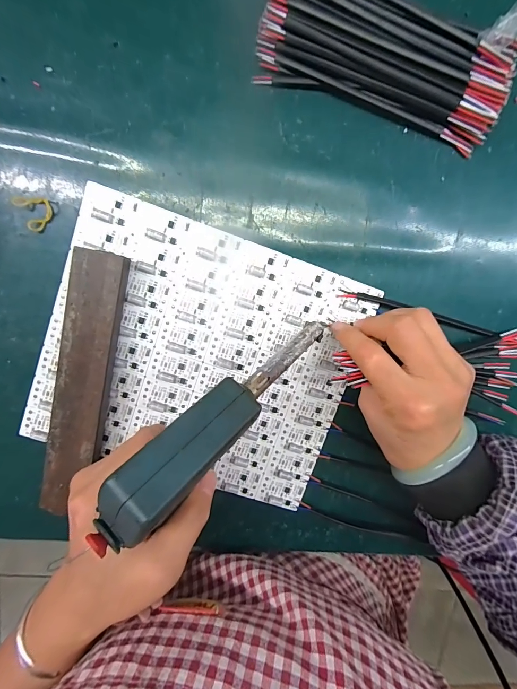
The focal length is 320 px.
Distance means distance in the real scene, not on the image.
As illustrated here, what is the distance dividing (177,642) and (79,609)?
0.060 metres

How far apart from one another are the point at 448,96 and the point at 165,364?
0.285 meters

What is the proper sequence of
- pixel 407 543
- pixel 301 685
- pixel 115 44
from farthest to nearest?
pixel 407 543 > pixel 115 44 > pixel 301 685

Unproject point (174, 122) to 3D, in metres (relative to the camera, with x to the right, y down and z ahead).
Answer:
(-0.061, -0.160, 0.227)

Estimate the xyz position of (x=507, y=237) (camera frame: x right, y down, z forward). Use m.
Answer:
(0.201, -0.087, 0.262)

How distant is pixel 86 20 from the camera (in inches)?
8.30

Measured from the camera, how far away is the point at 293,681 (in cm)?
17.7

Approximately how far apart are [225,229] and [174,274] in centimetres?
5.2

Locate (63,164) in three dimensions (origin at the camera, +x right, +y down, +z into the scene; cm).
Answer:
(-13.9, -13.0, 22.6)

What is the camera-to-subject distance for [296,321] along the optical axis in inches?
9.93

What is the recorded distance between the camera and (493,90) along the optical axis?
225 millimetres

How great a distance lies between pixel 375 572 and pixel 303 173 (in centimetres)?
40.8

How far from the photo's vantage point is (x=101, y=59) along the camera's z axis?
0.706ft

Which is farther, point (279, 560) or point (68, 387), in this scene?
point (279, 560)

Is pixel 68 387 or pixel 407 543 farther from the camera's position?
pixel 407 543

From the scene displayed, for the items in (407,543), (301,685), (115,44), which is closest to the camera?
(301,685)

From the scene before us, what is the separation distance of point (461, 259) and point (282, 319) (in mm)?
154

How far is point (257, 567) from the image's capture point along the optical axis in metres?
0.254

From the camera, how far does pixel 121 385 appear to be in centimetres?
25.8

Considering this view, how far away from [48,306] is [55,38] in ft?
0.596

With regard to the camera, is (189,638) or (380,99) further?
(380,99)

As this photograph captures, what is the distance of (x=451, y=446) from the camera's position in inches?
8.67

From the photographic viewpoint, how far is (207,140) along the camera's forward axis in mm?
231
